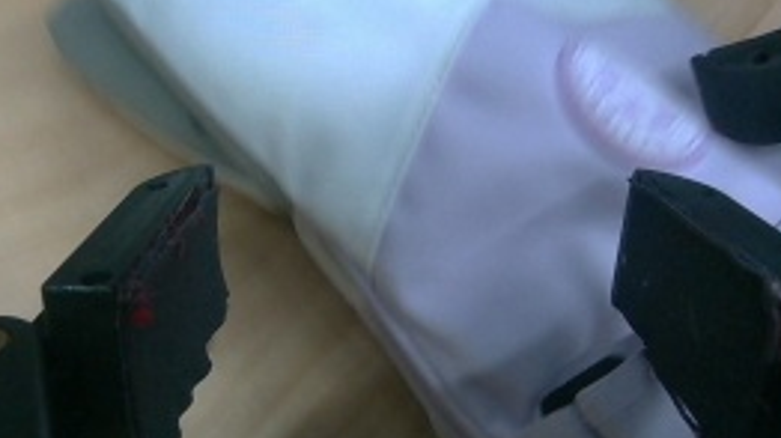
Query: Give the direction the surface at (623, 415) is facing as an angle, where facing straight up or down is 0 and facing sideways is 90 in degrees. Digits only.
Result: 23
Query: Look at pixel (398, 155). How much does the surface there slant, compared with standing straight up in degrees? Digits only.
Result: 51
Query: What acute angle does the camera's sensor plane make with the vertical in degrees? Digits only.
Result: 58
